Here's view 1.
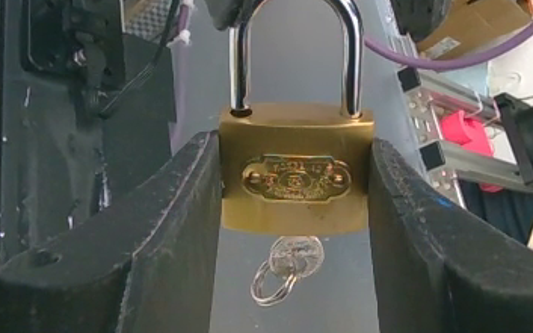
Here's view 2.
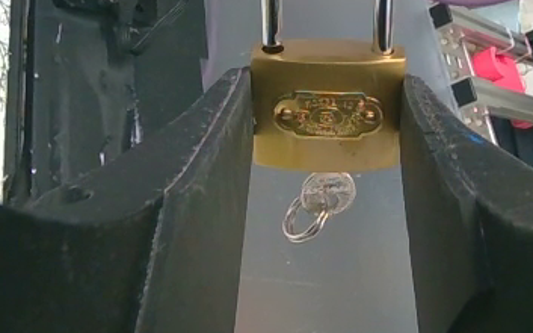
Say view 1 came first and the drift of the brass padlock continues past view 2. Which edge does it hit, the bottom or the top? The top
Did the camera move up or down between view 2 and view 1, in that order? Up
